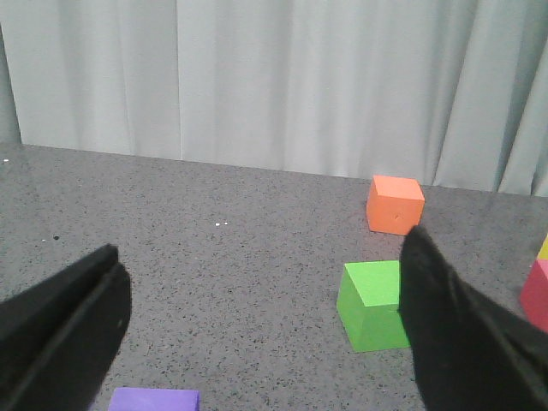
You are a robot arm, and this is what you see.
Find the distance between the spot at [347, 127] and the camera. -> 69.2 centimeters
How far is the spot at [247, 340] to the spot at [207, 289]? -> 8.2 centimeters
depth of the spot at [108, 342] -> 8.9 centimeters
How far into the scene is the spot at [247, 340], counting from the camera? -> 41.6 centimeters
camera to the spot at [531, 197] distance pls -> 71.1 centimeters
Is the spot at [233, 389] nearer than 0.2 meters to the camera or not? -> nope
